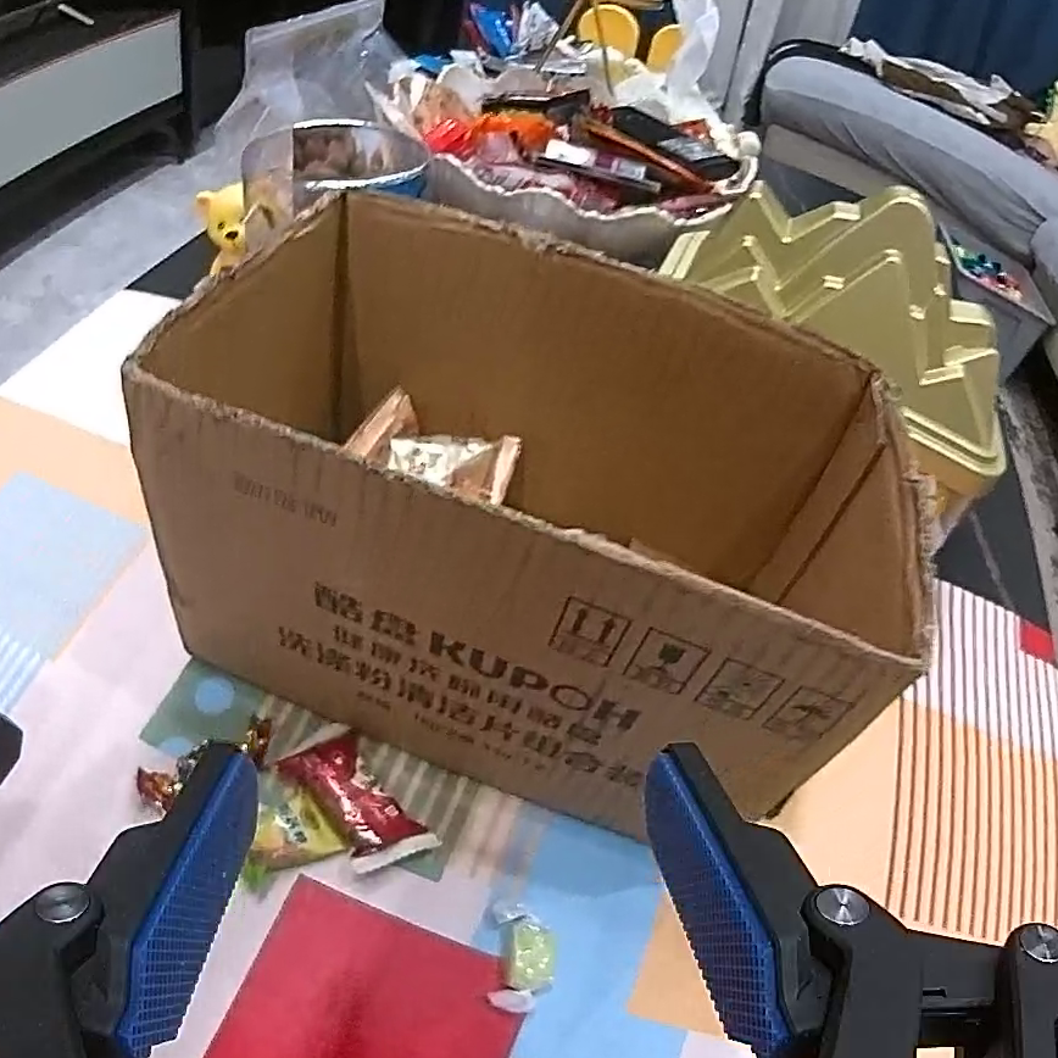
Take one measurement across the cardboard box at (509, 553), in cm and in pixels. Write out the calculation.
Physical size ≈ 19.9 cm
Edge pixels: (430, 758), (622, 265)
Size in pixels = √((622 − 430)² + (758 − 265)²) = 529 px
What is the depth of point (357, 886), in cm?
25.5
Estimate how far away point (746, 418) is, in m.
0.284
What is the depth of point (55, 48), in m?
1.081
